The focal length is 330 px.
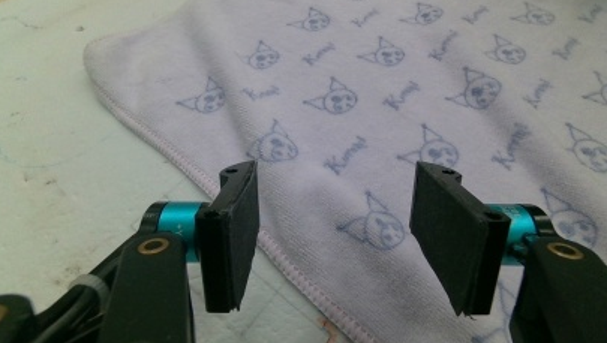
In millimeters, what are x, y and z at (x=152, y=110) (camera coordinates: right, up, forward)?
(-88, 36, 187)

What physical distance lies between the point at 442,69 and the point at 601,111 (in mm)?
87

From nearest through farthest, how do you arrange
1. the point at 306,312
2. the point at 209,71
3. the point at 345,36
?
the point at 306,312, the point at 209,71, the point at 345,36

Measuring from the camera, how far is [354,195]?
150 millimetres

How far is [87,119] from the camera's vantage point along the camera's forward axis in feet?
0.606

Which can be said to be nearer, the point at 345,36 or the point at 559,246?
the point at 559,246

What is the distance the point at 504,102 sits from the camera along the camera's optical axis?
0.605 feet

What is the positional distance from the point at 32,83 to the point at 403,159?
0.766ft

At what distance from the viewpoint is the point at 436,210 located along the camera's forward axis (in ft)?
0.288

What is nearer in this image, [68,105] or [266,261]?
[266,261]

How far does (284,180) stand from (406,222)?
0.193ft

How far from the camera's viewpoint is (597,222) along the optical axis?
0.456ft

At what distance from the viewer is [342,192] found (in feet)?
0.496

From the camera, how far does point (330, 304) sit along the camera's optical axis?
4.82 inches

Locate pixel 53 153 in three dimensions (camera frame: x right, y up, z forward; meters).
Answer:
(-0.133, 0.010, 0.171)

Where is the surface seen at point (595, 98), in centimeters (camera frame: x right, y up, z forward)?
(16.8, 4.2, 18.5)

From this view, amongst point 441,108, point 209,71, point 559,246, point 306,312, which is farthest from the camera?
point 209,71

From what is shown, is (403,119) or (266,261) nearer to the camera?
(266,261)

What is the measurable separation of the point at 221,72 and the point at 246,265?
153 mm

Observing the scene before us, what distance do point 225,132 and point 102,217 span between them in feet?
0.232

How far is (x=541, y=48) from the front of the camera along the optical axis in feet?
0.703

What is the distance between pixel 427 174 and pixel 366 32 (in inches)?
6.64

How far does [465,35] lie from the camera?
8.91 inches
